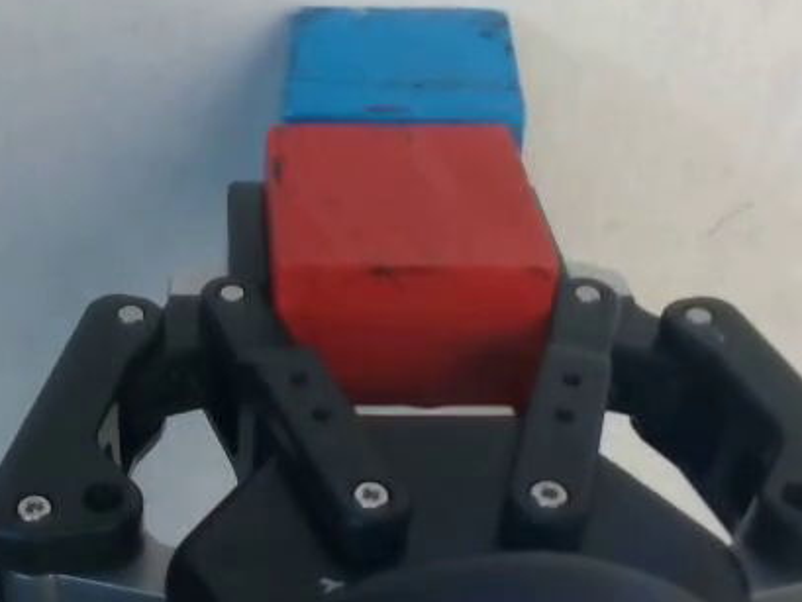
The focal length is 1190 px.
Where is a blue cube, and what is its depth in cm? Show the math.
Location: (365, 67)
Endpoints: (291, 57), (518, 78)
Apparent size = sqrt((518 - 291)^2 + (78 - 57)^2) = 228 px
Actual size ≈ 4.8 cm
Distance = focal length * actual size / apparent size = 1190 * 4.8 / 228 = 25.1 cm
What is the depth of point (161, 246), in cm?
33.0
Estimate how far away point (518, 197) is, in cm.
19.7
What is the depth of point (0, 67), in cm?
29.7
